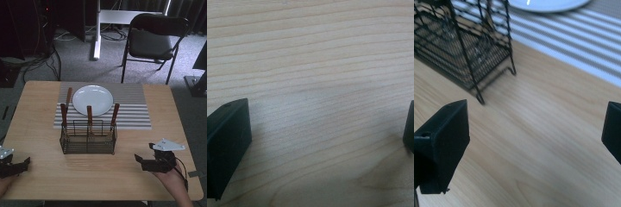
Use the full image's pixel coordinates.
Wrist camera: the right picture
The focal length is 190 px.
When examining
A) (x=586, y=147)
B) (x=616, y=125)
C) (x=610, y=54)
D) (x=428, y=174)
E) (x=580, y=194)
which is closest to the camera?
(x=428, y=174)

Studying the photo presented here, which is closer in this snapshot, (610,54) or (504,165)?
(504,165)

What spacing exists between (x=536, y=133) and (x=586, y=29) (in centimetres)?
21.3

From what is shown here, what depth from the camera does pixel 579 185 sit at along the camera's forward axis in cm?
17.8

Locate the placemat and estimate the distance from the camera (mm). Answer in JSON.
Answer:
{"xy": [611, 56], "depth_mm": 277}

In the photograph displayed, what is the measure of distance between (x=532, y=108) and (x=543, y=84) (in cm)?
4.1

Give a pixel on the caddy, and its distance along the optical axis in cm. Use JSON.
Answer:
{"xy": [451, 39], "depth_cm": 30.8}

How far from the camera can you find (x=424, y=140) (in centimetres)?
6.2

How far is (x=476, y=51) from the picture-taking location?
292 mm

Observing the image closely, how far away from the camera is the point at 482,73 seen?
0.258 metres

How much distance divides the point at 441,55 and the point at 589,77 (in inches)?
8.77

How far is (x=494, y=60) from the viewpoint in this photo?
0.892 feet

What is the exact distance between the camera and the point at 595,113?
0.732 feet

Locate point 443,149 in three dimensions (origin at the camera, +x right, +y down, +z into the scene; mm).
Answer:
(-27, 17, 69)

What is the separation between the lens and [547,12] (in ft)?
1.156

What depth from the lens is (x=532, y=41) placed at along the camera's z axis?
304 mm

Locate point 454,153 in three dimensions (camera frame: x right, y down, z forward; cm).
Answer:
(-2.6, 2.1, 7.8)

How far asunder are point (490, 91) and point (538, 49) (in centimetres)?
10.6
